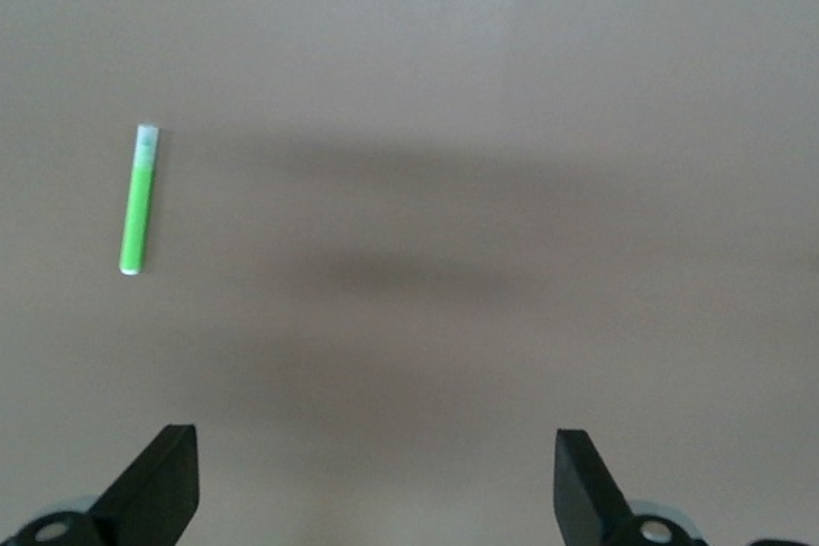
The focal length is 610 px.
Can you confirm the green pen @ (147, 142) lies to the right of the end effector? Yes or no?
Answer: No.
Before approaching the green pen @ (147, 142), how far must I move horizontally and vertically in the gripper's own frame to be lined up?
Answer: 21 centimetres left, then 9 centimetres up.
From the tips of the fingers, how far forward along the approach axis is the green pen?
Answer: 33 centimetres.
